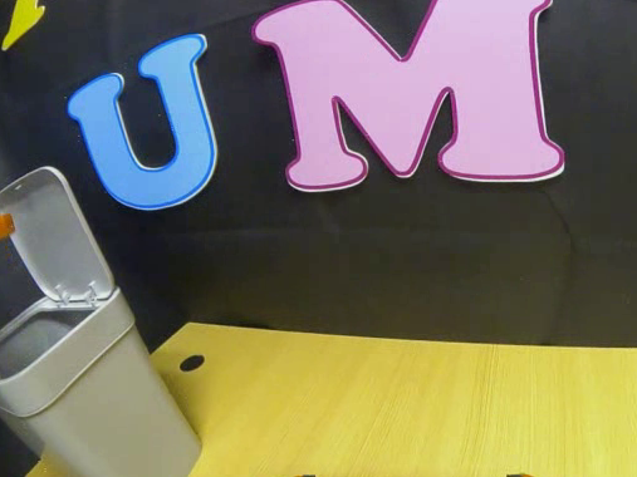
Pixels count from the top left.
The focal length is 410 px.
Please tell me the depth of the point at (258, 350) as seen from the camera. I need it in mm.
744
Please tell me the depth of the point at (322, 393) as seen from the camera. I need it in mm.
583
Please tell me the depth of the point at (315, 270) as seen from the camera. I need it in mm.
644
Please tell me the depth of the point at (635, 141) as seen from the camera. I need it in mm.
343
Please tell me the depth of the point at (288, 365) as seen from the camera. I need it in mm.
674
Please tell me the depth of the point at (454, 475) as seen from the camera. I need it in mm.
370
